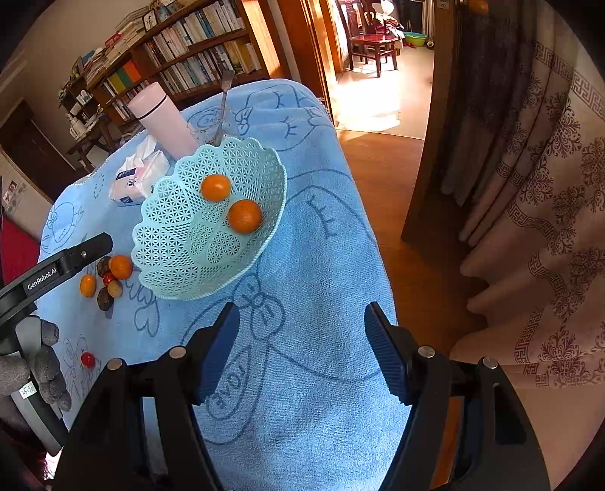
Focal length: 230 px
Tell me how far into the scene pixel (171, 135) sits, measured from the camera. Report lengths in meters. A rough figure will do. 0.32 meters.
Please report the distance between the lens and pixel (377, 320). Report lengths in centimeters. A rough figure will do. 10 centimeters.
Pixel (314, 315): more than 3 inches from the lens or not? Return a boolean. True
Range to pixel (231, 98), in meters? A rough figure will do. 0.40 meters.
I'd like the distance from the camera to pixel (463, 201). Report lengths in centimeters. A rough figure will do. 86 centimeters.
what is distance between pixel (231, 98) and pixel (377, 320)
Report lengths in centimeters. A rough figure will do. 49 centimeters.
